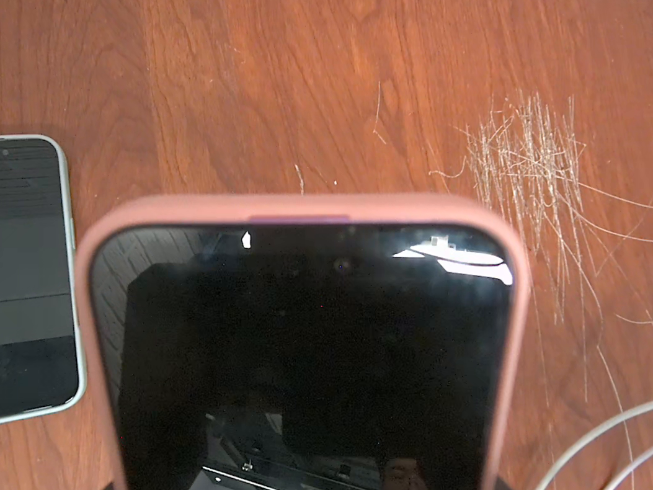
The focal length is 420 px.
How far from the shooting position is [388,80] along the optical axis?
337mm

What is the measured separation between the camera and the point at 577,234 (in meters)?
0.371

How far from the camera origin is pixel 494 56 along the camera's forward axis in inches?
14.72

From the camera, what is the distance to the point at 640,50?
1.416 feet

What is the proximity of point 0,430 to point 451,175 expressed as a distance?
13.39 inches

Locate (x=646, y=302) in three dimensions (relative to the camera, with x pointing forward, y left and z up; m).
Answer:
(0.384, -0.284, -0.048)

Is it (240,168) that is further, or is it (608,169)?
(608,169)

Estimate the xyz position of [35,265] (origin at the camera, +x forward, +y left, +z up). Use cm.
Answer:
(23.4, 16.9, -1.1)

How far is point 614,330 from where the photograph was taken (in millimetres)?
368

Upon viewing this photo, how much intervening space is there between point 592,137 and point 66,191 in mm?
431

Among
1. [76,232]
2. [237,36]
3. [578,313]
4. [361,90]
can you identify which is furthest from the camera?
[578,313]

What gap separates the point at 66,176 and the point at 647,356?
18.65 inches

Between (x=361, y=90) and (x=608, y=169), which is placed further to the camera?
(x=608, y=169)

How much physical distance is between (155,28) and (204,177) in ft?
0.341

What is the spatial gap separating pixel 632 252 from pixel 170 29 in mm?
423

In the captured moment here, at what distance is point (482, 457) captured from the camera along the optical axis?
83 millimetres

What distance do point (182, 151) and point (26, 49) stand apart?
11.1 cm

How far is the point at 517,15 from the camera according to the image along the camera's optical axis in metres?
0.390

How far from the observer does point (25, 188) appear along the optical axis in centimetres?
23.7

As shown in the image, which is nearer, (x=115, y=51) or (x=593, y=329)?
(x=115, y=51)

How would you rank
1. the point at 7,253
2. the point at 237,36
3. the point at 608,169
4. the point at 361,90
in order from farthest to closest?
the point at 608,169 > the point at 361,90 > the point at 237,36 > the point at 7,253

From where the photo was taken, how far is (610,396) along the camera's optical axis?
0.357 meters

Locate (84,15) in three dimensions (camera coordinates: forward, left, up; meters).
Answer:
(0.271, 0.162, 0.142)
